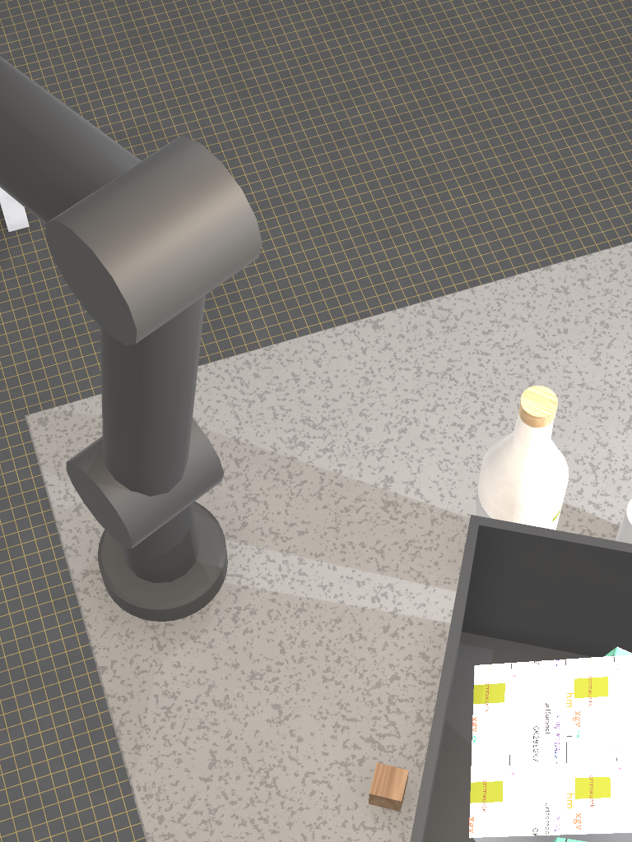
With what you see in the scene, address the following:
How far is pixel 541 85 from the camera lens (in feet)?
9.905

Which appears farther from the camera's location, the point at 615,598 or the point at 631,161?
the point at 631,161

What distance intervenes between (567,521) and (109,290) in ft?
2.358

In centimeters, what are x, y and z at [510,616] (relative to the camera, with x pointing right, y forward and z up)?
(17.8, 143.4, -17.9)

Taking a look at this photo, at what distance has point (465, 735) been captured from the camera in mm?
1431

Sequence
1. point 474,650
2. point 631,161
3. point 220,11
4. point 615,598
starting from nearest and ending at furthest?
point 615,598 → point 474,650 → point 631,161 → point 220,11

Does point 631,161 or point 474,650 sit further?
point 631,161

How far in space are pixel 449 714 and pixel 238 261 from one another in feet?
1.989

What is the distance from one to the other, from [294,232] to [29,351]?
0.523 metres

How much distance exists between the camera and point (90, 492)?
1349 mm

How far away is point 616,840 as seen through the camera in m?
1.207

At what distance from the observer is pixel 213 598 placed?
4.937 ft

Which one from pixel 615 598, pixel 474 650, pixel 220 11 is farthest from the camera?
pixel 220 11

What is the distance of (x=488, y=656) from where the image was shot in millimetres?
1471

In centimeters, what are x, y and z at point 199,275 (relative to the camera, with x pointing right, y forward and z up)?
(-7.2, 97.7, 9.0)

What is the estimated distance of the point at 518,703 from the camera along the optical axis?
4.185ft

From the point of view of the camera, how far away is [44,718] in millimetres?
2361

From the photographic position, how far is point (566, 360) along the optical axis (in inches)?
64.86

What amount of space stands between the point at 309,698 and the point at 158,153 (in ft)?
2.095

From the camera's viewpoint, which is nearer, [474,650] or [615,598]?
[615,598]

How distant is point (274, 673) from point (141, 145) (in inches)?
66.49

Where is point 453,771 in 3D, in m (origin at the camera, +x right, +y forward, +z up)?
(0.124, 1.414, -0.316)

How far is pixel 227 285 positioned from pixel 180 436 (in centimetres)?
156.2
